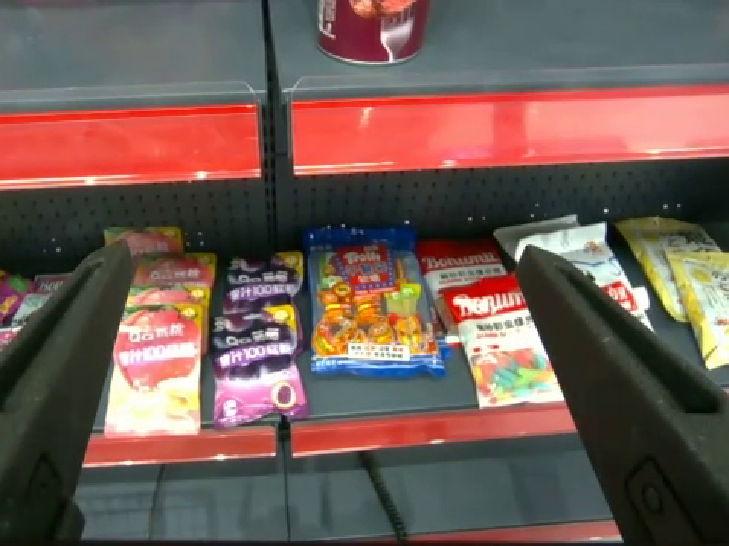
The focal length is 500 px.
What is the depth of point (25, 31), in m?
0.335
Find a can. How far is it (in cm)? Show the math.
Location: (371, 29)
Endpoints: (319, 32), (424, 32)
Apparent size = 424 - 319 = 105 px
True size ≈ 6.1 cm
Distance = focal length · true size / apparent size = 500 · 6.1 / 105 = 29.0 cm
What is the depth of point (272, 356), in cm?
62.0
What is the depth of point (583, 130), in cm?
27.7
